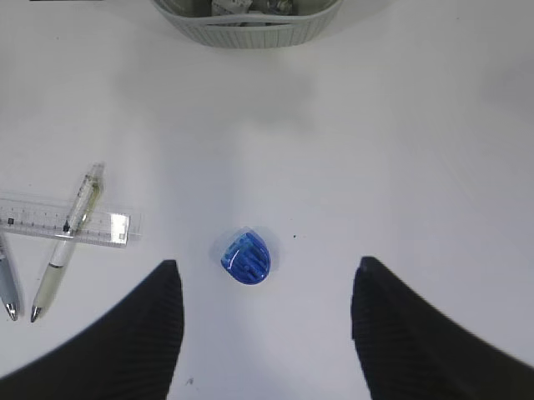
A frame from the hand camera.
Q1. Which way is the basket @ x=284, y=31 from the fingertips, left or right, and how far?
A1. 0.019 meters to the right

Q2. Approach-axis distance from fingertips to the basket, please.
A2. 0.215 meters

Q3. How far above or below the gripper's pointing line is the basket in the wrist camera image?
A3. 0.051 meters up

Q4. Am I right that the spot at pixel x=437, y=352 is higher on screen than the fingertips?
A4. no

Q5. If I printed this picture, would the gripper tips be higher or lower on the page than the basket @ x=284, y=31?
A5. lower

